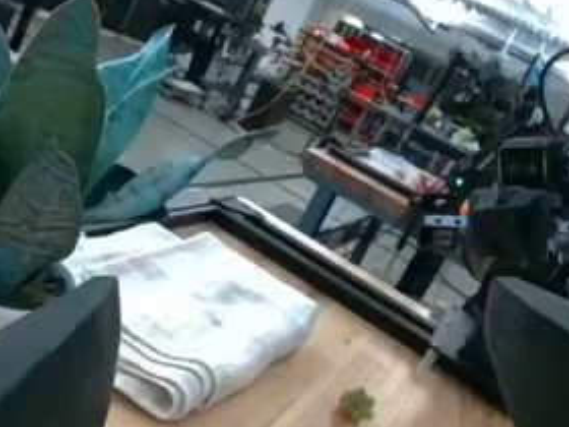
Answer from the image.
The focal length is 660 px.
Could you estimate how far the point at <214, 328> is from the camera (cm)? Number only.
51.7

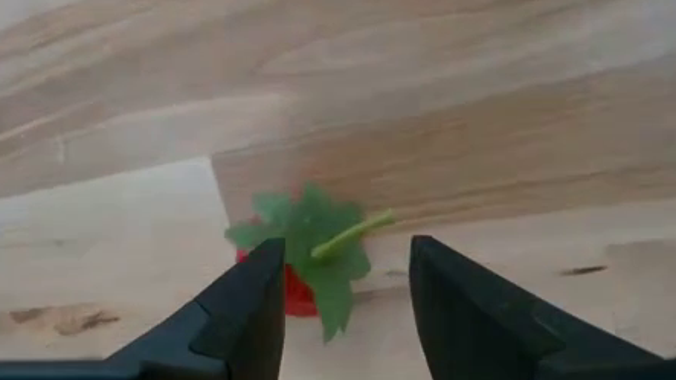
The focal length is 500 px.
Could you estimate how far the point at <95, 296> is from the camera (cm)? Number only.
17.7

